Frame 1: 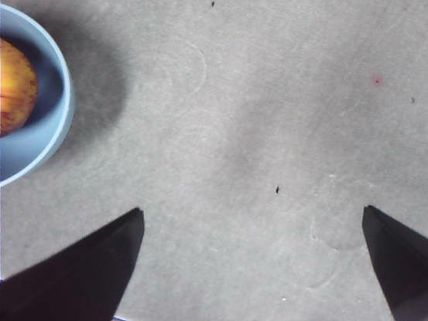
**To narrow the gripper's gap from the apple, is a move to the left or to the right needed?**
Left

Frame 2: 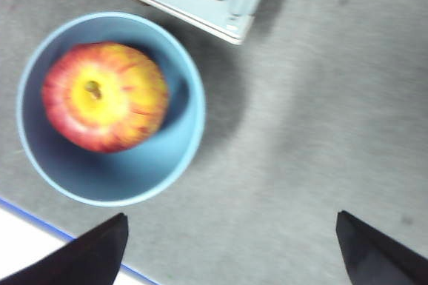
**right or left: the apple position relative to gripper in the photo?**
Left

